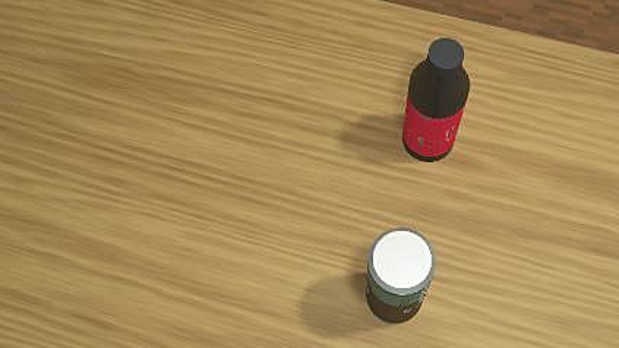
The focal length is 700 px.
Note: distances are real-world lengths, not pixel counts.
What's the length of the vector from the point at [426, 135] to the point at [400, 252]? roughly 15.3cm
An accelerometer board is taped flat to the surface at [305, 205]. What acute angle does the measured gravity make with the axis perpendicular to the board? roughly 0°
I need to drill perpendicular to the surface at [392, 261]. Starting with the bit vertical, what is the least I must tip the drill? roughly 0°
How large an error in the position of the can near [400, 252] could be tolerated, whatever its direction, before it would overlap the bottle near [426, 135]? roughly 11.4cm
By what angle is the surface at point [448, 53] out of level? roughly 0°
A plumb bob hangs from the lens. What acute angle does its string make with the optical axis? roughly 22°
